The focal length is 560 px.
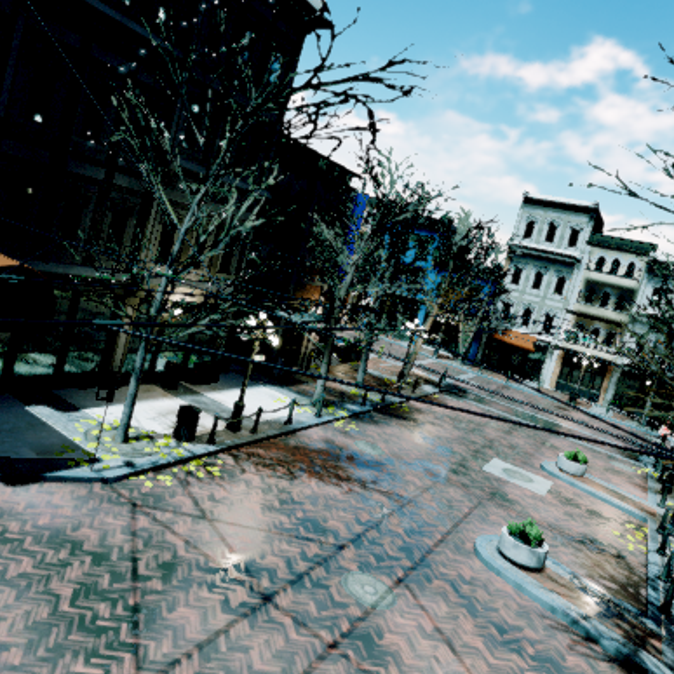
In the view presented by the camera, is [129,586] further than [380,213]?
No

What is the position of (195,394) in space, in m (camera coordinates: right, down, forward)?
(-4.92, 1.92, 18.93)

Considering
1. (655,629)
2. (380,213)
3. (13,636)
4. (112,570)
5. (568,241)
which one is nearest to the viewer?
(13,636)

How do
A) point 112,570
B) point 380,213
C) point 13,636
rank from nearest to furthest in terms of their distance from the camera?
point 13,636
point 112,570
point 380,213

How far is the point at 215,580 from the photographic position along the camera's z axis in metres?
9.90

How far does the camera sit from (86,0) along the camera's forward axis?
12168 millimetres

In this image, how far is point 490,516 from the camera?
16.7m

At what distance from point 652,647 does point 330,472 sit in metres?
7.69

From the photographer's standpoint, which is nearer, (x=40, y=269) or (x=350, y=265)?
(x=40, y=269)

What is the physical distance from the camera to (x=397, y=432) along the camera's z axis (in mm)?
22178

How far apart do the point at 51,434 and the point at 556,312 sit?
40.1 m

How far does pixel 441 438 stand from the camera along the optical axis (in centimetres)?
2328

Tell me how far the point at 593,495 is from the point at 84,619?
724 inches

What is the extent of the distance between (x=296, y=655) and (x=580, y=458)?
55.1 feet

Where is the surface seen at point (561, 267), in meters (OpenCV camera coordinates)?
(16.99, -5.62, 45.23)

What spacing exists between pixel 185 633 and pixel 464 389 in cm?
2893

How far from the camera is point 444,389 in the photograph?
109ft

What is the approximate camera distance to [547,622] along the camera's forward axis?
40.0 ft

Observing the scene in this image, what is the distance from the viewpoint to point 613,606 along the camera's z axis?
13.5 metres

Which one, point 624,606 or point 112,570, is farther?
point 624,606

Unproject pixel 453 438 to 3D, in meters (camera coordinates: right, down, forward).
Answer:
(4.52, 3.95, 23.82)

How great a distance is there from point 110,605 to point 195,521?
10.1 ft

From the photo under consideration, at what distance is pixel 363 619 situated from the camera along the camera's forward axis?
10.3 meters
